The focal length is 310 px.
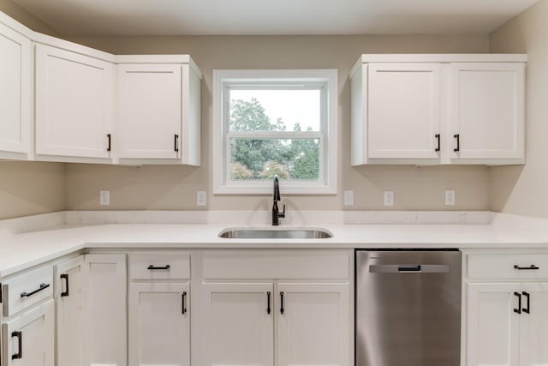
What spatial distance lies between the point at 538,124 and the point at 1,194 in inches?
139

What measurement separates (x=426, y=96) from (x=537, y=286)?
1.35 meters

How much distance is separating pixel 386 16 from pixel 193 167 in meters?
1.86

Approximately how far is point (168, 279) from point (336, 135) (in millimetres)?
1630

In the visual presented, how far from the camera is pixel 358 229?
7.43 feet

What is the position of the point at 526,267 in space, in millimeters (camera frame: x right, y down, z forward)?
(1479, 492, 1812)

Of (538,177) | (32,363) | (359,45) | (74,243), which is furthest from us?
(359,45)

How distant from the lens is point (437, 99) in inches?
85.5

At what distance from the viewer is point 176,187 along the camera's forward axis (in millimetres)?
2541

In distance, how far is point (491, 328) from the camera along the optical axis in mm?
1818

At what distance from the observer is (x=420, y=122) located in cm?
218

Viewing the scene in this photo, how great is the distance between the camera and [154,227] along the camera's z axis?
2350 mm

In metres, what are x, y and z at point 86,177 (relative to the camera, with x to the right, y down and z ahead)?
(-1.53, -0.04, 2.53)

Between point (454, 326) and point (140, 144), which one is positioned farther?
point (140, 144)

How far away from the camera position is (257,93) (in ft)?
8.73

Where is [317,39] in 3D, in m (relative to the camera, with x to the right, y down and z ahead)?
(0.35, -1.17, 2.52)

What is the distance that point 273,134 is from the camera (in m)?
2.62

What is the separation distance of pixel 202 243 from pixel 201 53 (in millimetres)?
1596

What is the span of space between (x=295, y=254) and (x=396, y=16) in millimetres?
1857

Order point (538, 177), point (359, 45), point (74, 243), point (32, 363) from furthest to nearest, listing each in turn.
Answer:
point (359, 45) > point (538, 177) > point (74, 243) > point (32, 363)

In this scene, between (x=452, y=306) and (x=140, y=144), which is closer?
(x=452, y=306)

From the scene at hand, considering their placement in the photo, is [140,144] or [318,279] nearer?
[318,279]

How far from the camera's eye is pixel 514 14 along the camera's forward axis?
7.33 feet
